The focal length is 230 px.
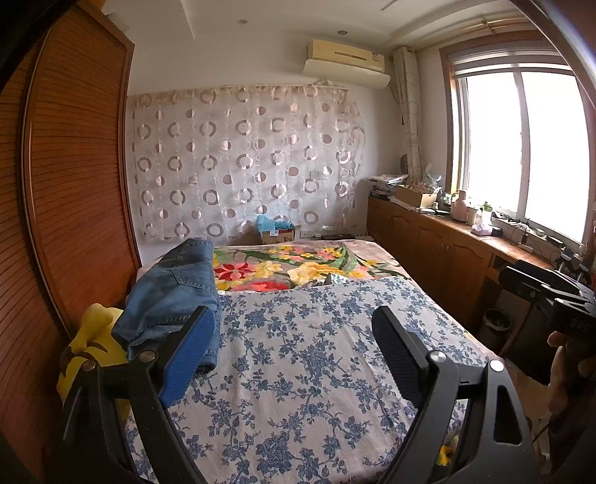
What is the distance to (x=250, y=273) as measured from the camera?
1.12 meters

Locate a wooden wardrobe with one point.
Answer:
(75, 185)

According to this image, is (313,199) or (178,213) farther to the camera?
(313,199)

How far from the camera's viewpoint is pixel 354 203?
2200 millimetres

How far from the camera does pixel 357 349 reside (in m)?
0.37

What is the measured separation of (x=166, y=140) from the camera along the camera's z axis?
1594 mm

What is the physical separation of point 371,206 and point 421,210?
2.146 feet

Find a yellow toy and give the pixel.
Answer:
(93, 335)

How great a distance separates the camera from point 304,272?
45.97 inches

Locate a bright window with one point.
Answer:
[522, 148]

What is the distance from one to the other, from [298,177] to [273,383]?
1916 mm

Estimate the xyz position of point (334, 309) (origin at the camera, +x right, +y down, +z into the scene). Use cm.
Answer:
(9.1, 13.0, 48.1)

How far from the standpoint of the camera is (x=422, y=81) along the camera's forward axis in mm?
1496

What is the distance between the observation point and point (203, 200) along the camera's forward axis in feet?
6.15

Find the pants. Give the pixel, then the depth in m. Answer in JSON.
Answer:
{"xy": [173, 293], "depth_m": 0.333}

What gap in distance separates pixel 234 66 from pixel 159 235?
1699 millimetres

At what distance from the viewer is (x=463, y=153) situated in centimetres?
141.4

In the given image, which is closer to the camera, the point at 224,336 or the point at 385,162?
the point at 224,336

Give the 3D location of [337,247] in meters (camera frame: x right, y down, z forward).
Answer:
(0.300, -0.021, 1.517)

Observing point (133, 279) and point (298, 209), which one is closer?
point (133, 279)

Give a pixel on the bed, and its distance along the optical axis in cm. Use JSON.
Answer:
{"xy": [298, 372], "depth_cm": 32.2}

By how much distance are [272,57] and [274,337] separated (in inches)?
87.50

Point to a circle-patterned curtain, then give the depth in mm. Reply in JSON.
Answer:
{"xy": [242, 159], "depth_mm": 1837}
